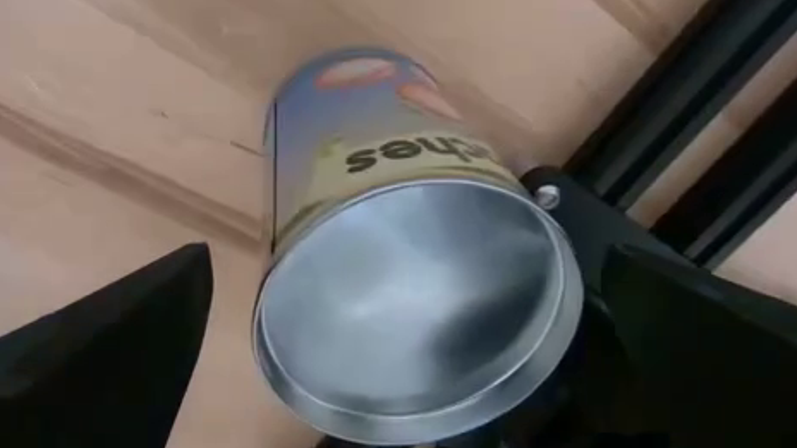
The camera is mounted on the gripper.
Reading the photo as a north-up map, which of the black metal frame rail at (756, 28) or the pale printed label at (365, 138) would you reach first when walking in from its southern edge?
Answer: the pale printed label
With only the camera's flash lighting them and equally reflective surfaces, which should I tell someone will look brighter, the pale printed label at (365, 138) or the black metal frame rail at (756, 28)?
Answer: the pale printed label
If the pale printed label at (365, 138) were picked up and set down right beside the black metal frame rail at (756, 28), would it have moved mostly toward the camera or away from the camera?
Answer: away from the camera
To approach the black metal frame rail at (756, 28), should a gripper at the image's centre head left or right in the picture?
Answer: right
